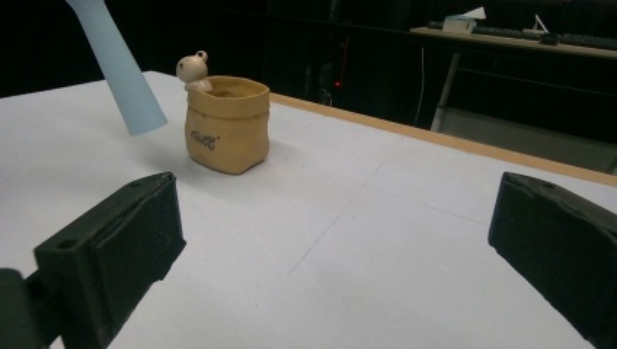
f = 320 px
How distant is the pot near (226, 122) from pixel (416, 261)?
A: 7.6 inches
B: 4.4 inches
Answer: A: 7.6 inches
How distant is pixel (395, 195) from pixel (483, 60)?
A: 264.3 inches
B: 124.8 inches
C: 559.8 inches
D: 58.9 inches
Answer: D: 58.9 inches
How distant is pixel (205, 272) from pixel (144, 80)?
A: 3.1 inches
B: 6.4 inches
C: 13.0 inches
Answer: B: 6.4 inches
How distant is pixel (553, 38) from pixel (21, 151)?
A: 97.1 inches
B: 54.7 inches
C: 17.4 inches
D: 30.8 inches
Answer: B: 54.7 inches
How far is the pot near (226, 122) from where the picture was taken?
A: 11.0 inches
B: 7.1 inches
C: 4.6 inches
Answer: A: 11.0 inches
Can you tell how far pixel (205, 272) is from the camera?
A: 17.1 inches
B: 3.7 inches
C: 7.9 inches
D: 37.1 inches
Answer: C: 7.9 inches
Which one is less deep in the scene, pixel (21, 151) or pixel (553, 38)?
A: pixel (553, 38)
B: pixel (21, 151)
Answer: B: pixel (21, 151)
